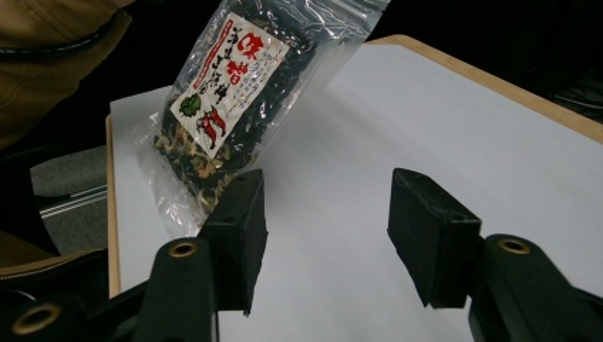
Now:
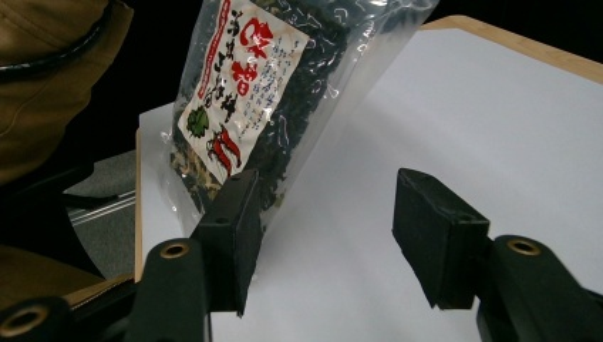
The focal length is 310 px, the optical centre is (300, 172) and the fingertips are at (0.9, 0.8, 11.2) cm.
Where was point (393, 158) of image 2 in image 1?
[353, 140]
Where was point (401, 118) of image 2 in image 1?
[354, 109]
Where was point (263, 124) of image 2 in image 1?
[248, 104]
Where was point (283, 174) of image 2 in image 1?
[258, 139]
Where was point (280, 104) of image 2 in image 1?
[263, 91]
